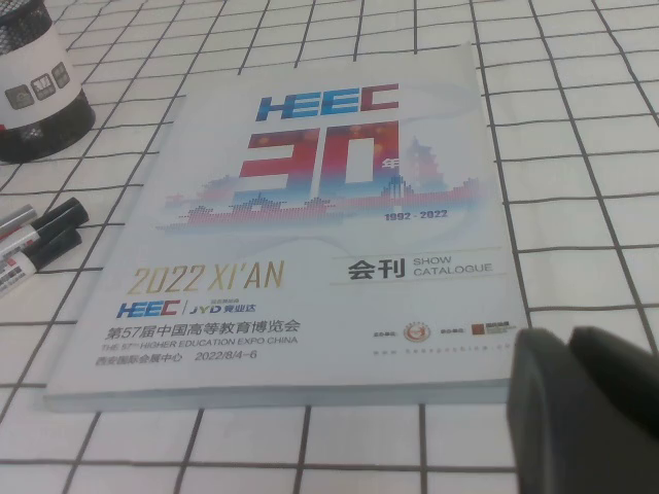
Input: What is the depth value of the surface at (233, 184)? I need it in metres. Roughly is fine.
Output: It's 0.40 metres away.
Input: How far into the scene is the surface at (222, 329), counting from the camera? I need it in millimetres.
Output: Somewhere near 311 millimetres.
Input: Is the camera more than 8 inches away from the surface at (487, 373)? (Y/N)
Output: Y
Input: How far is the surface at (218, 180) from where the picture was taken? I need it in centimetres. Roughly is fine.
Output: I'd say 41 centimetres.
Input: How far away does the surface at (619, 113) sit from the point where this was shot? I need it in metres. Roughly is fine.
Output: 0.40 metres.
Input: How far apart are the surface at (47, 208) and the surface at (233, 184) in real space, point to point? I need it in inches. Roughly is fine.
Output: The distance is about 6 inches.
